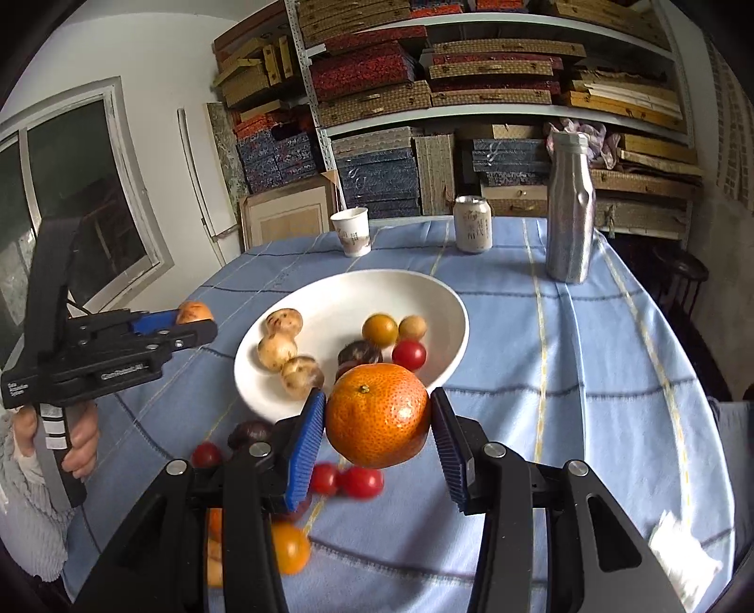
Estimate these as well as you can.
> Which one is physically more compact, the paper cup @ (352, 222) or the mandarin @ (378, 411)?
The mandarin.
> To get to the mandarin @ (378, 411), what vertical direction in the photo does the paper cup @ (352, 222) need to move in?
Down.
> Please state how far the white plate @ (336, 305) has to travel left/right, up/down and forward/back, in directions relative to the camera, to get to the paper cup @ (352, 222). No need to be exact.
Right 9 millimetres, then up 159 millimetres, then forward 116 millimetres.
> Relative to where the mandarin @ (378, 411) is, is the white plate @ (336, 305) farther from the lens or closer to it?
Farther.
